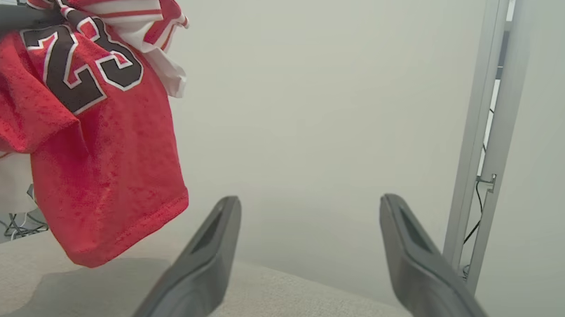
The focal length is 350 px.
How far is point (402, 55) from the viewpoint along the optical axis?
60.0cm

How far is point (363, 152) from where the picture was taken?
2.177 feet

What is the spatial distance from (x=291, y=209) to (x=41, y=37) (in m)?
0.563

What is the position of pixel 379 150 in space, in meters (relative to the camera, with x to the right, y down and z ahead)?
(0.185, -0.016, 0.648)

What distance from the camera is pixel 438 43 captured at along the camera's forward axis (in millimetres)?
570

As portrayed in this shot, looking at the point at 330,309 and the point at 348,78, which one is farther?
the point at 348,78

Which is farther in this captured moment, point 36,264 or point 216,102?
point 216,102

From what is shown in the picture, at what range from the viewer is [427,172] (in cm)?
61.5

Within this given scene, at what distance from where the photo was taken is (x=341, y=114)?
2.200 feet

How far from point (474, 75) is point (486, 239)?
0.951 feet

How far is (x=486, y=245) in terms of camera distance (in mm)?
595

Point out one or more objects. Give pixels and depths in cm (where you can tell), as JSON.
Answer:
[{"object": "red garment", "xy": [88, 134]}, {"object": "post", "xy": [509, 105], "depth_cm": 54.3}]

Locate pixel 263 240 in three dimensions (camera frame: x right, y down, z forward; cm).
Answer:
(-4.3, 18.8, 80.6)

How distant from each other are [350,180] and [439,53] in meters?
0.284

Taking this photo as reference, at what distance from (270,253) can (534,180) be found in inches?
21.43

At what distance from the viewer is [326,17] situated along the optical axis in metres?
0.648

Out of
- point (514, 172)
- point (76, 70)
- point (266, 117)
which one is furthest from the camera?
point (266, 117)

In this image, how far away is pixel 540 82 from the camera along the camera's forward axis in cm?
51.6
